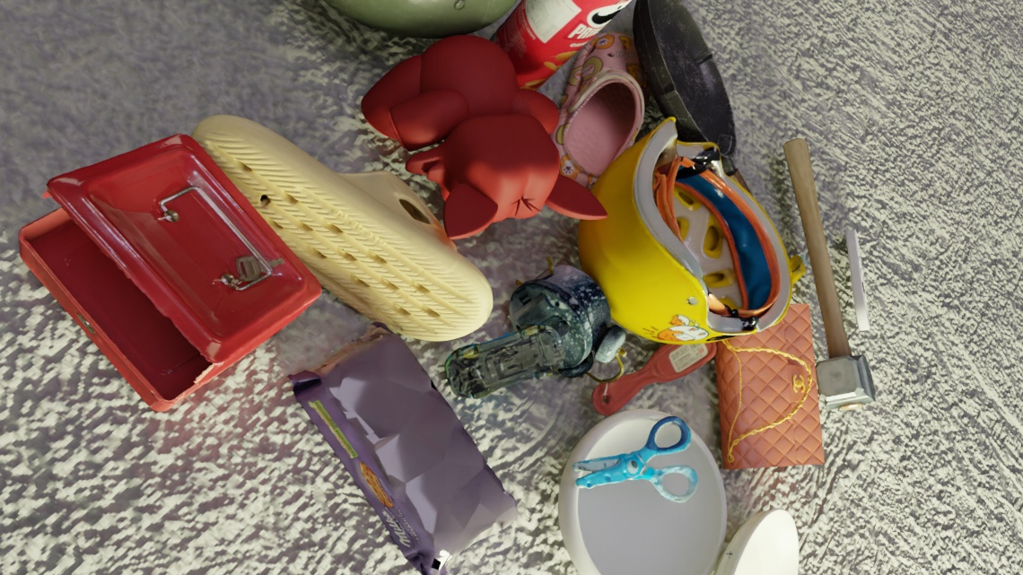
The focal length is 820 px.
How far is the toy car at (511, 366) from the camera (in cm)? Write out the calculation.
Opposite edges: (445, 376), (560, 341)
Real span across the view ~ 10.6 cm
Apparent span = sqrt((560 - 445)**2 + (376 - 341)**2) = 120 px
Depth = focal length * real span / apparent span = 820 * 10.6 / 120 = 72.4 cm
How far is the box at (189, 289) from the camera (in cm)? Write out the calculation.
Opposite edges: (78, 168), (243, 358)
Real span across the view ~ 18.0 cm
Apparent span = sqrt((243 - 78)**2 + (358 - 168)**2) = 252 px
Depth = focal length * real span / apparent span = 820 * 18.0 / 252 = 58.6 cm
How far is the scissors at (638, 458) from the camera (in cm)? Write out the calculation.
Opposite edges: (573, 468), (694, 469)
Real span across the view ~ 10.6 cm
Apparent span = sqrt((694 - 573)**2 + (469 - 468)**2) = 121 px
Depth = focal length * real span / apparent span = 820 * 10.6 / 121 = 71.8 cm
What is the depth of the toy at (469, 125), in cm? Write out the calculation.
Opposite edges: (451, 36), (580, 220)
Real span across the view ~ 19.3 cm
Apparent span = sqrt((580 - 451)**2 + (220 - 36)**2) = 225 px
Depth = focal length * real span / apparent span = 820 * 19.3 / 225 = 70.3 cm
